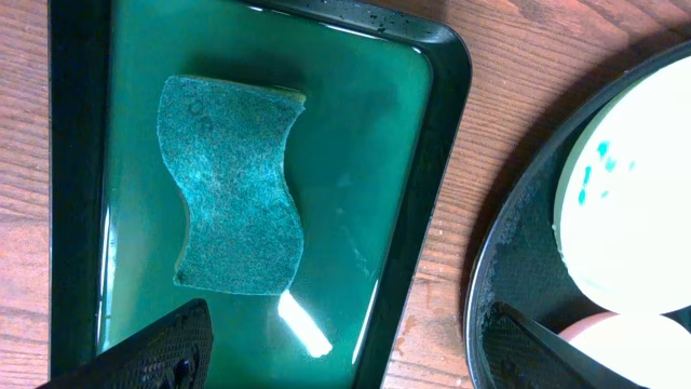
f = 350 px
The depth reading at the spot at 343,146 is 212mm.
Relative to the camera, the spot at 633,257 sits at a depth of 263mm.
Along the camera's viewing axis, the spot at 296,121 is 203mm out.
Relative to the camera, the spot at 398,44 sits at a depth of 200mm.
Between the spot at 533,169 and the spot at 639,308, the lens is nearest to the spot at 533,169.
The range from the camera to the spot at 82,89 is 166mm.
